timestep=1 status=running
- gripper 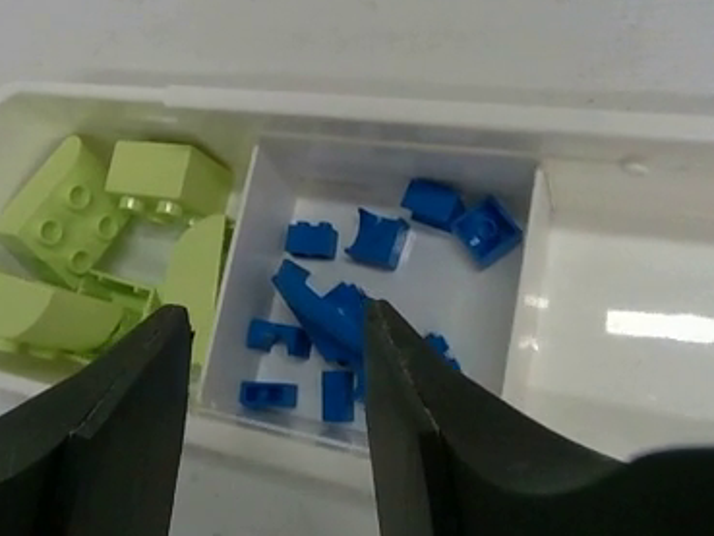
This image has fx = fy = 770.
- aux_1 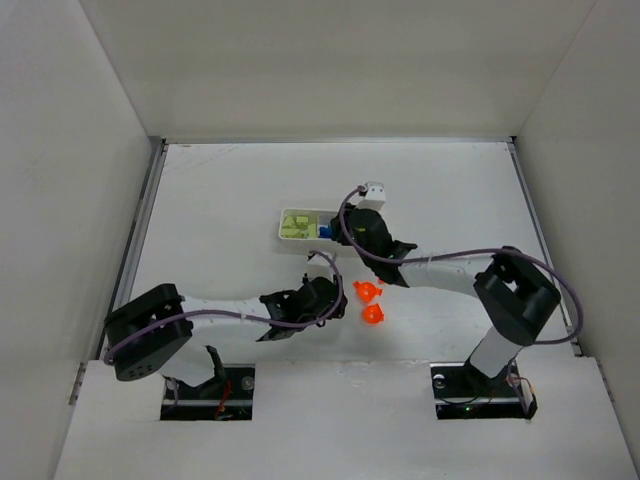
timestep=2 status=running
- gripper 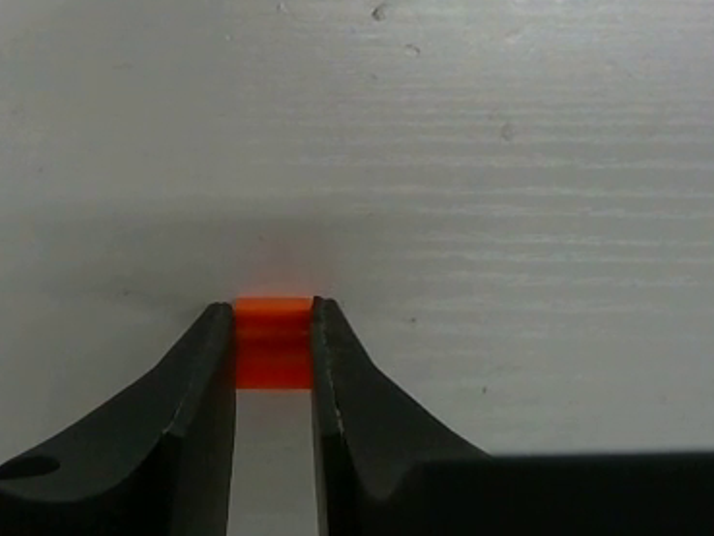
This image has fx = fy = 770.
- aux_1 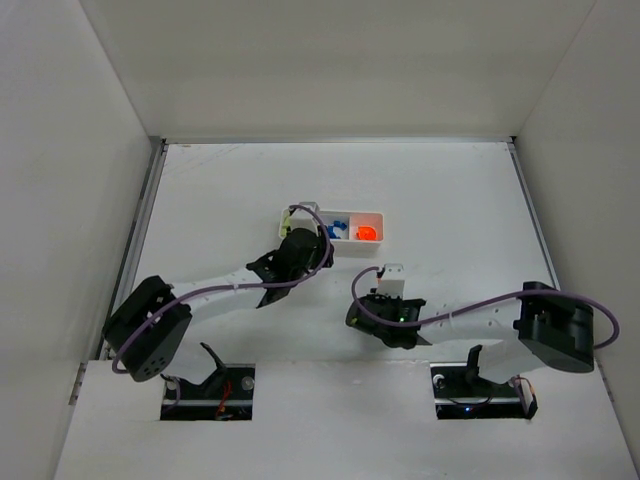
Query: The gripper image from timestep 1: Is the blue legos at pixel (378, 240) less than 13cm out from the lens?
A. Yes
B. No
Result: B.
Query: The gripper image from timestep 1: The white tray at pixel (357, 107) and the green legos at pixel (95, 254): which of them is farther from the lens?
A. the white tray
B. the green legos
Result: B.
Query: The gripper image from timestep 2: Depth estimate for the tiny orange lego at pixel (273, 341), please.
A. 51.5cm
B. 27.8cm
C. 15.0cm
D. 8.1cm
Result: C.
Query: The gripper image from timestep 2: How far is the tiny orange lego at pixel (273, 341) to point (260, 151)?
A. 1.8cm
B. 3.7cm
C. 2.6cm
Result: B.
